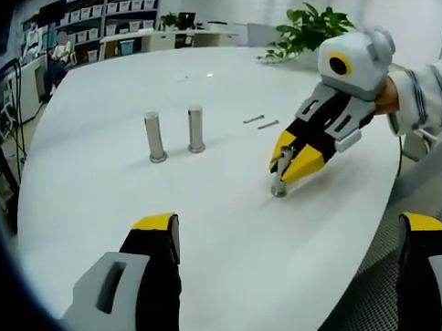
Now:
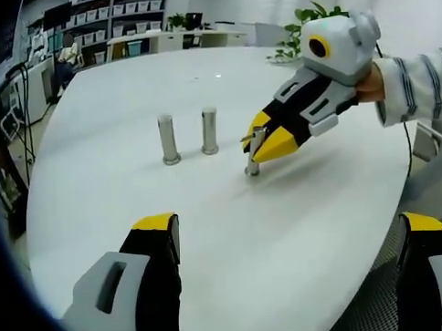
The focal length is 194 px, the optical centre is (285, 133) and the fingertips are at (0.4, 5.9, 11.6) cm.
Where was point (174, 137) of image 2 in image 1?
[160, 134]
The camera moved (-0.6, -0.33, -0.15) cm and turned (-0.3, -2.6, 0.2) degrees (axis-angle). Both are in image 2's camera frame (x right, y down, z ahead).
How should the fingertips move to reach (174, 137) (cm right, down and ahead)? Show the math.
Same point in image 1: (160, 134)
Lens distortion: too large to triangulate
Depth ≈ 22.3 cm
Right of the camera ≈ -14.4 cm
Down from the camera ≈ 0.5 cm
Offset = (right, down, depth) - fingertips = (-14.4, 0.5, 22.3) - (0.4, 5.9, 11.6) = (-14.8, -5.4, 10.7) cm
Would closing now pinch that exact spot? no
